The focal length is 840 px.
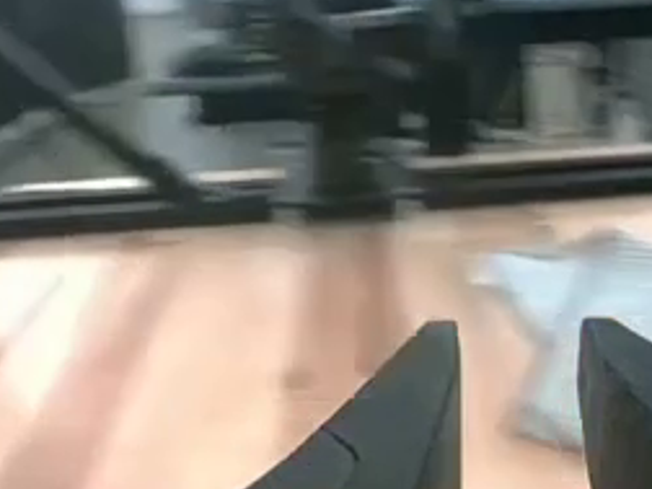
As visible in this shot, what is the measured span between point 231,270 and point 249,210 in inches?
4.36

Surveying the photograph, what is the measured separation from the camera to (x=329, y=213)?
746mm

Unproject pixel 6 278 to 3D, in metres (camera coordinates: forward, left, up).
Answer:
(0.691, 0.244, -0.025)

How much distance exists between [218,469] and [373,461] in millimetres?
370

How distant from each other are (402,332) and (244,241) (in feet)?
0.727

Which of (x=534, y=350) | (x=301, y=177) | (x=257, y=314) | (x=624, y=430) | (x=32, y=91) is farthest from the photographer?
(x=301, y=177)

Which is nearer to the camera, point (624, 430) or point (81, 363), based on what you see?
point (624, 430)

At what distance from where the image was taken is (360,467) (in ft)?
0.223

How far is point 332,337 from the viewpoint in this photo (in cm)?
54.1

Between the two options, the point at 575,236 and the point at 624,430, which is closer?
the point at 624,430

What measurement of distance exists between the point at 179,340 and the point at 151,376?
0.147ft

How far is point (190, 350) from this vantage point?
1.790ft

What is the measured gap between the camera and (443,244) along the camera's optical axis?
0.671 metres

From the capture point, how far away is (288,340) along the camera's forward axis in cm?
54.3

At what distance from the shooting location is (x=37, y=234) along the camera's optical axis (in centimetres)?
77.7

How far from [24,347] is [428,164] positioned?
16.51 inches

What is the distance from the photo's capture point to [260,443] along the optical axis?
441mm

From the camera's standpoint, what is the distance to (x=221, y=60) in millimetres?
1170

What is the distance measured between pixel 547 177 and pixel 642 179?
89 mm

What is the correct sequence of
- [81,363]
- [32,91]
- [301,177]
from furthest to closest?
[301,177], [32,91], [81,363]

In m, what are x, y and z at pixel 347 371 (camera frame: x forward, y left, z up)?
(0.500, -0.014, -0.074)

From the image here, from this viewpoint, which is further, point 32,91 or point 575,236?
point 32,91

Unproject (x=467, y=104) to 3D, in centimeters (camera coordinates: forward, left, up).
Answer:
(113.4, -19.5, 19.1)
